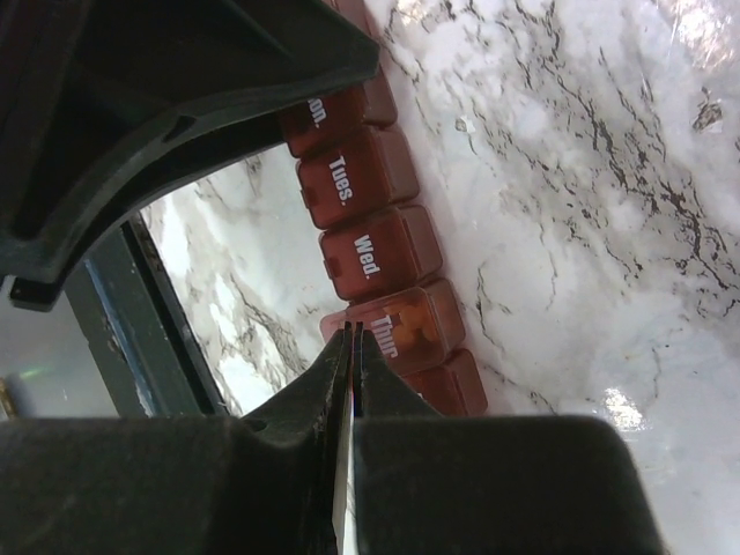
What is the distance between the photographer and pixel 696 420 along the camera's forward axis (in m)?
0.14

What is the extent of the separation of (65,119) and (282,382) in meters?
0.18

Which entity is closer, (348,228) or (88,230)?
(88,230)

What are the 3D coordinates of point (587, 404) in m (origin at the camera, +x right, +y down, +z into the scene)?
(0.073, 0.042, 0.153)

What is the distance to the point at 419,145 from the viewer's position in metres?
0.17

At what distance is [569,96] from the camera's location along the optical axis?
0.442 ft

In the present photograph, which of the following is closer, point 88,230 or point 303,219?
point 88,230

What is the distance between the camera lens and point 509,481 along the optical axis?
0.03 meters

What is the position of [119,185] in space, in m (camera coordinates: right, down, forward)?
(-0.054, -0.020, 0.096)

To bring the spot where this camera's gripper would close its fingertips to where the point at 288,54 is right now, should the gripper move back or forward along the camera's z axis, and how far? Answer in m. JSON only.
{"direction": "back", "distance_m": 0.025}

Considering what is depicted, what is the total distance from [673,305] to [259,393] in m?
0.21

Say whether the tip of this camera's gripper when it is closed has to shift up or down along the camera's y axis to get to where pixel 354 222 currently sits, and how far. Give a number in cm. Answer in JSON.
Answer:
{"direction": "up", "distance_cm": 4.0}

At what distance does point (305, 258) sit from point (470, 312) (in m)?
0.08

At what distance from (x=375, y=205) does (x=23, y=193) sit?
0.10 m

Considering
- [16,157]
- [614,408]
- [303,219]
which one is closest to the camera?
[16,157]

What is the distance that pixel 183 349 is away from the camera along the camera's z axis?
12.27 inches

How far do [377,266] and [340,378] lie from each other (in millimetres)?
67

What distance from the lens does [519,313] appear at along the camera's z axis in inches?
6.30

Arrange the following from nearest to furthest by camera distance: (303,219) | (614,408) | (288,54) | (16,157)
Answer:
(16,157), (288,54), (614,408), (303,219)

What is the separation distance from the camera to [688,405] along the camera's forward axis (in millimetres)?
136

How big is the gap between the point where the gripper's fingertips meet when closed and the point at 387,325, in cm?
1.7

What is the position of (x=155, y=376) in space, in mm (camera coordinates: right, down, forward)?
(-161, 71, 333)

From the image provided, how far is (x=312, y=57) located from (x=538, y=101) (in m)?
0.07

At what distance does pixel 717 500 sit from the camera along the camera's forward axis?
137 millimetres

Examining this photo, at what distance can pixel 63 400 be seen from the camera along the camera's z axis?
459mm

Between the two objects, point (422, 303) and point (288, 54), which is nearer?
point (288, 54)

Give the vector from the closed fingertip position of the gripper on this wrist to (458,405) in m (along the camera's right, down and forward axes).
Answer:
(0.036, 0.024, 0.010)
